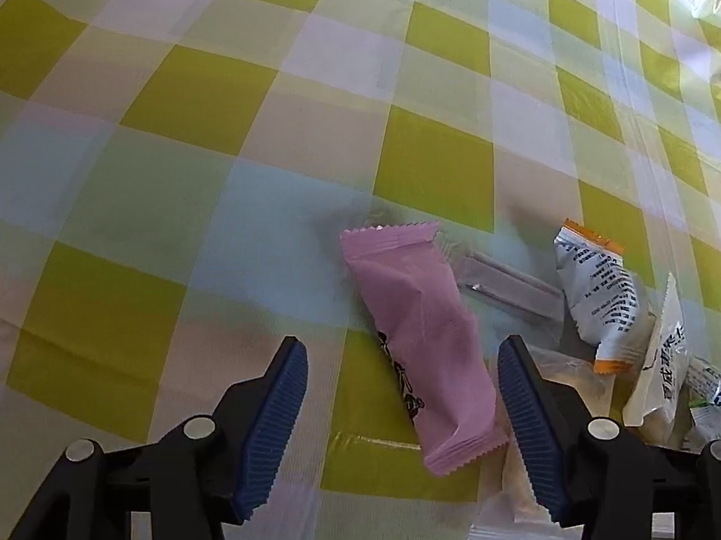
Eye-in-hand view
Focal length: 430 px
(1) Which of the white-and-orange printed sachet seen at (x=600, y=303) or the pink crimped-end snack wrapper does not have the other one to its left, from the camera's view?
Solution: the pink crimped-end snack wrapper
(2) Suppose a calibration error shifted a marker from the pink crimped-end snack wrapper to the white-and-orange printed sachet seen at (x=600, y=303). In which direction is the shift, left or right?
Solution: right
